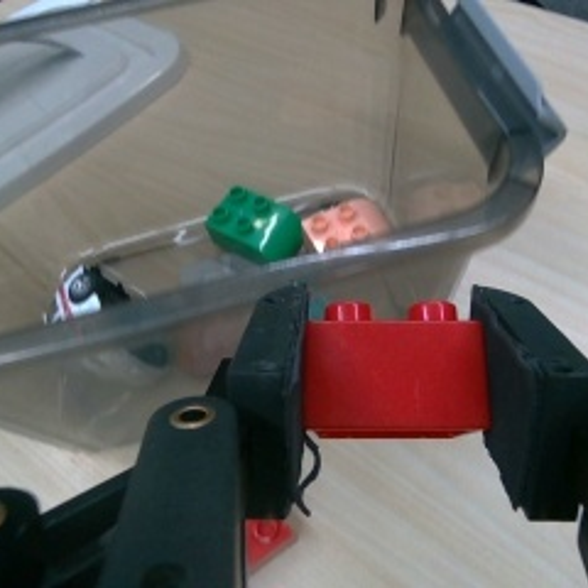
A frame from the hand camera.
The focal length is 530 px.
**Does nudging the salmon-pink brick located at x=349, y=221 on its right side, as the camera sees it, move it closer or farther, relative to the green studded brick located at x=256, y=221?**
closer

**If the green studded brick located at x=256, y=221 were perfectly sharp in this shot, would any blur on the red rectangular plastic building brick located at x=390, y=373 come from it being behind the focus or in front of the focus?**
in front of the focus

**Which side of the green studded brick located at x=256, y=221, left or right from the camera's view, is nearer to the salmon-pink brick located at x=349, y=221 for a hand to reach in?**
right

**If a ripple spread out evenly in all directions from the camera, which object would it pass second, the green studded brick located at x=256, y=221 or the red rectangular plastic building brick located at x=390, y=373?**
the green studded brick

